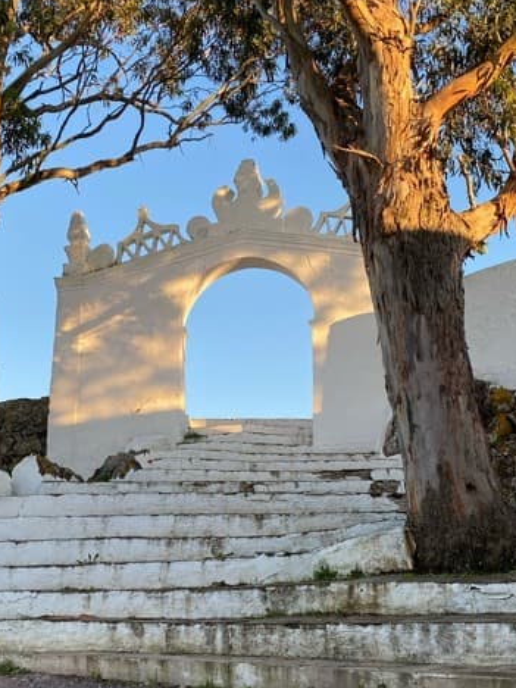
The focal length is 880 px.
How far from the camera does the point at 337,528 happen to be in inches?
247

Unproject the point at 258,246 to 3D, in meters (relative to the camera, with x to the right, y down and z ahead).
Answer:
(-0.01, -1.45, 13.34)

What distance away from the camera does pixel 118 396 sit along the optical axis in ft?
44.5

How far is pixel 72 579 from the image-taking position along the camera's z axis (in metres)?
6.03

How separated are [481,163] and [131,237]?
7.76m

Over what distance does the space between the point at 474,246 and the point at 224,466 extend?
4582 mm

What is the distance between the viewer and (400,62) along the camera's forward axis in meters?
6.24

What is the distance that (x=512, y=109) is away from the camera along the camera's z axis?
6353 millimetres

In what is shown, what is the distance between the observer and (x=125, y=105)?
12.7 m

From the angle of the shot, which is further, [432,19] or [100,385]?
[100,385]

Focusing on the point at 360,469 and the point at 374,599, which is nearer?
the point at 374,599

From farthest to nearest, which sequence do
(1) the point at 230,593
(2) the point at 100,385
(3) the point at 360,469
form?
(2) the point at 100,385 > (3) the point at 360,469 > (1) the point at 230,593

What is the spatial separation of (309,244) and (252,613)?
8579 mm

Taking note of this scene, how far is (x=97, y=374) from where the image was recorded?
45.1ft

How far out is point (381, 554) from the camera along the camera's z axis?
215 inches

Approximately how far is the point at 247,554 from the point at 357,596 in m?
1.14

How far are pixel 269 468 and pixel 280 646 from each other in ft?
16.0

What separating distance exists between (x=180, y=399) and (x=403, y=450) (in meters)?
7.94

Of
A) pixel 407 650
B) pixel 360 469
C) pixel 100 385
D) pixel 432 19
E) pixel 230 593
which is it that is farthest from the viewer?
pixel 100 385

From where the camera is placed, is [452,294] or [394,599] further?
[452,294]

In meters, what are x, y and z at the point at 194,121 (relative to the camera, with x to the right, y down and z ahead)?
(-0.93, -3.23, 13.01)

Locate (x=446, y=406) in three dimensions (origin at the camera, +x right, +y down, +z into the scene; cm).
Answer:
(118, 40, 563)

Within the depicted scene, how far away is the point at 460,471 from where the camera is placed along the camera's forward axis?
5.51 meters
